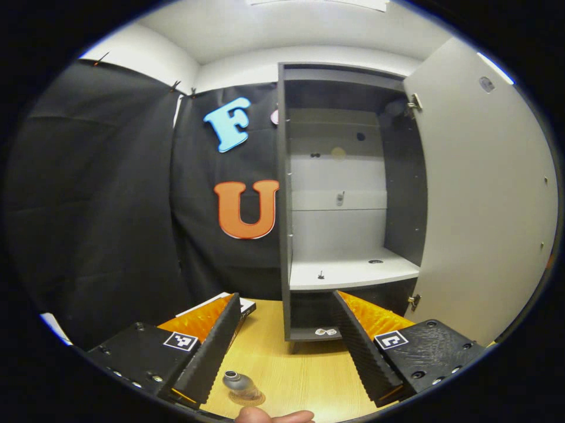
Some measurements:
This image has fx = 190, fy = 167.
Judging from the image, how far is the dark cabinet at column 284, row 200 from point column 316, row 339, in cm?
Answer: 39.7
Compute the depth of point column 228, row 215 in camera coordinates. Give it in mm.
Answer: 799
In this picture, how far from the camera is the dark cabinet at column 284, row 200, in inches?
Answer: 13.1
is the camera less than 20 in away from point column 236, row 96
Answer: no
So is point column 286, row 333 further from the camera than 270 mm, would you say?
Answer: yes
